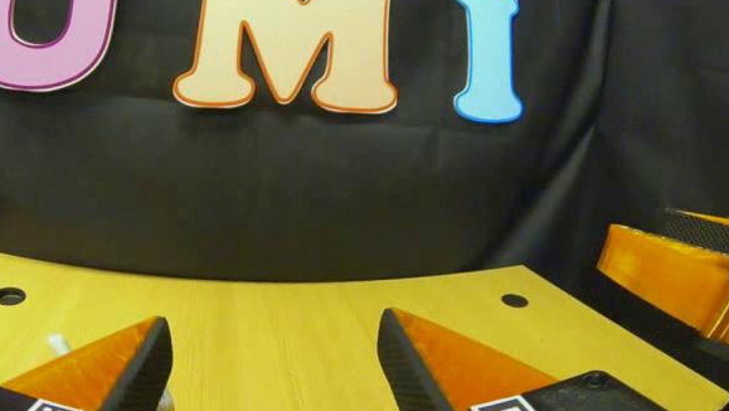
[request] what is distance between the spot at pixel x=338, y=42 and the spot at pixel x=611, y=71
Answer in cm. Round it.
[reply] 63
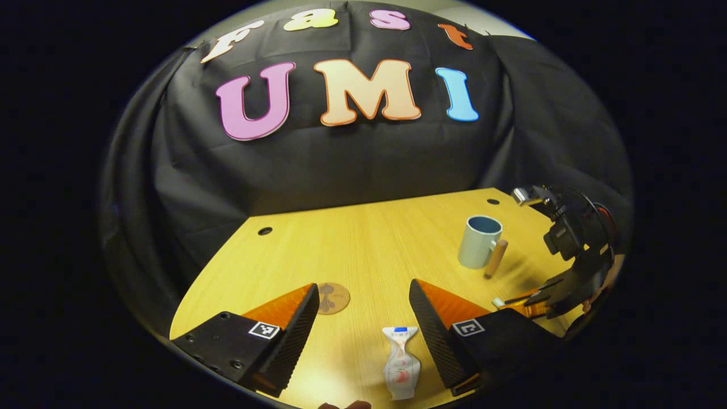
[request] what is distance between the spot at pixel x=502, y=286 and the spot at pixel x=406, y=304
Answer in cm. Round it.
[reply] 18
